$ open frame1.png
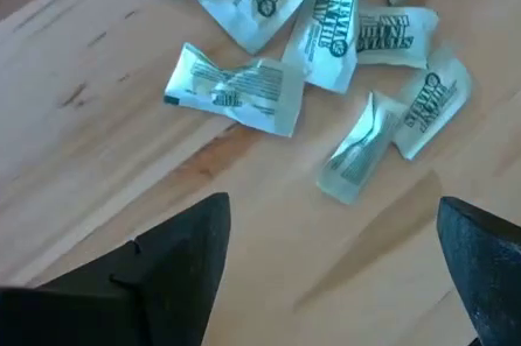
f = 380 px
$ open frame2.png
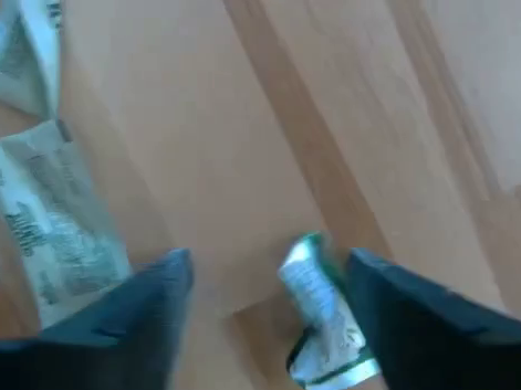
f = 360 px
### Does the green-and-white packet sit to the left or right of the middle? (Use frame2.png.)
left

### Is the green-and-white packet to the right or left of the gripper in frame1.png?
right

